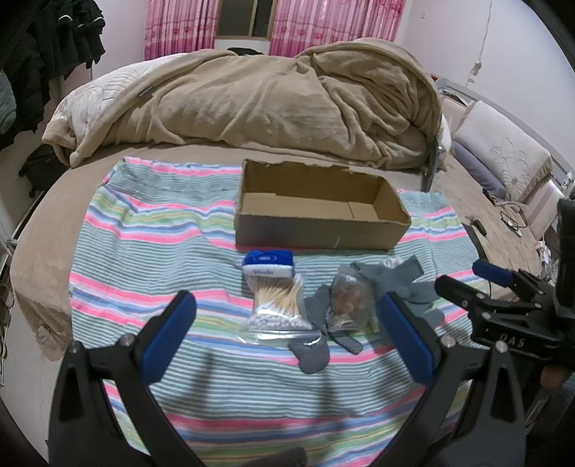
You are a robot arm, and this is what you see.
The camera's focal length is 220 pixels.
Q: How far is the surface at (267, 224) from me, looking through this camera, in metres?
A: 0.268 m
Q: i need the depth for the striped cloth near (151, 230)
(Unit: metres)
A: 0.294 m
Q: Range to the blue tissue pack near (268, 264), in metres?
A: 0.224 m
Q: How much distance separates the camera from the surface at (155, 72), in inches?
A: 15.9 in
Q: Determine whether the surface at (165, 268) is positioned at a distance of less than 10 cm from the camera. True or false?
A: false
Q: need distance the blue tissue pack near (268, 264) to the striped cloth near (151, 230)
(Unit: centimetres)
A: 20.4 cm
